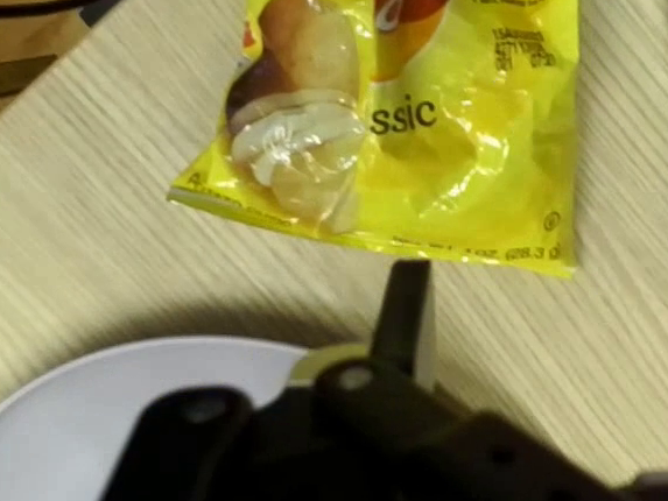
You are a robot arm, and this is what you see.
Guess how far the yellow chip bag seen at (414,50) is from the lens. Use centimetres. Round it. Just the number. 23
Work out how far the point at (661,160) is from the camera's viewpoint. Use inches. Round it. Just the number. 10
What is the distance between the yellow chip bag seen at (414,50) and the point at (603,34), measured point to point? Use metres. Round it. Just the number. 0.07
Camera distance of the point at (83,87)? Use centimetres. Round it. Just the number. 31
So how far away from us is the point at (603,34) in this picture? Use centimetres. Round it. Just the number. 25
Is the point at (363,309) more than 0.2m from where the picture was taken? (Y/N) Y
